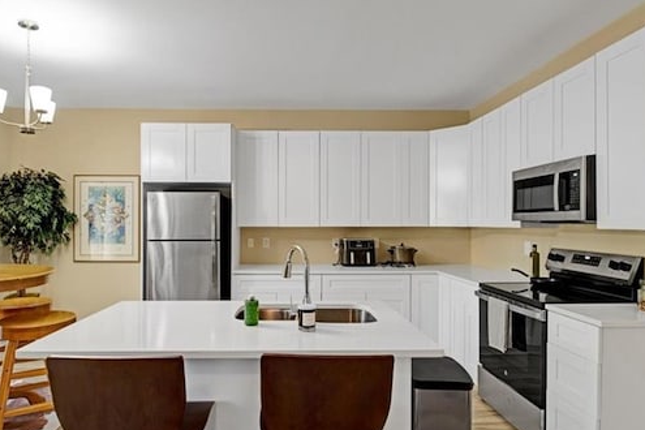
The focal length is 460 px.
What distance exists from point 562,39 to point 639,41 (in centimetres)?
95

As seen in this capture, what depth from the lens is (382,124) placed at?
512 cm

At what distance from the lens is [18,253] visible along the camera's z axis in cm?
446

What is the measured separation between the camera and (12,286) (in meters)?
2.59

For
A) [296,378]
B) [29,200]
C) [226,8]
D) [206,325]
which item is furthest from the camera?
[29,200]

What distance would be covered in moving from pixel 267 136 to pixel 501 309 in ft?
8.88

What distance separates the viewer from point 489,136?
4.08 meters

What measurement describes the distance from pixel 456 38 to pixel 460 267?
2.42m

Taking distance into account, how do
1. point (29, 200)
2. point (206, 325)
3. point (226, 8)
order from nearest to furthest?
point (206, 325) → point (226, 8) → point (29, 200)

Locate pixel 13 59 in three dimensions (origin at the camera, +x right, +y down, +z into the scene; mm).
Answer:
(-2398, -1208, 3390)

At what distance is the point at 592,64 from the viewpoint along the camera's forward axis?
276 centimetres

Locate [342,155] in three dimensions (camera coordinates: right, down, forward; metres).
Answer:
(0.19, -0.61, 4.73)

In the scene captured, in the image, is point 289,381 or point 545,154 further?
point 545,154

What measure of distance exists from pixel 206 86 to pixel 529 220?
9.56 feet

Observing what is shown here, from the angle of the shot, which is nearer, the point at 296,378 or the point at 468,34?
the point at 296,378

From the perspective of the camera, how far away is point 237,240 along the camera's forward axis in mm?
4623

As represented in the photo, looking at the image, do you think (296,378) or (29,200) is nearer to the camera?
(296,378)

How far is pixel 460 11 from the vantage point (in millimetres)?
2800

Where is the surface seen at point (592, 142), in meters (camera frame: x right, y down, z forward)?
(1.53, -0.41, 2.76)

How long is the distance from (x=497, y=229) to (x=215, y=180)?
9.15 feet

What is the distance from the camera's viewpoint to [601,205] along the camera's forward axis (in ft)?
8.83

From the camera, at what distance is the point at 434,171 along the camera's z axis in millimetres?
4800

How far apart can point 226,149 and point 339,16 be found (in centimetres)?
192
